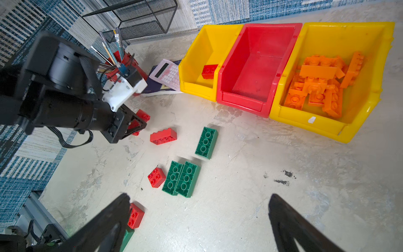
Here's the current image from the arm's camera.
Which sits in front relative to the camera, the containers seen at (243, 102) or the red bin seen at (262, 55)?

the containers

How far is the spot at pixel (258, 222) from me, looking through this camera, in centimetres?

24.6 cm

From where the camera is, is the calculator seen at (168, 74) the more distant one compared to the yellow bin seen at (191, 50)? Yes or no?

yes

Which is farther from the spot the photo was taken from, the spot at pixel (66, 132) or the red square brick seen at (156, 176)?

the spot at pixel (66, 132)

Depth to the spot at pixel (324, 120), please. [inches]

9.0 in

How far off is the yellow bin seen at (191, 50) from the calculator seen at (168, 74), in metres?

0.118 m

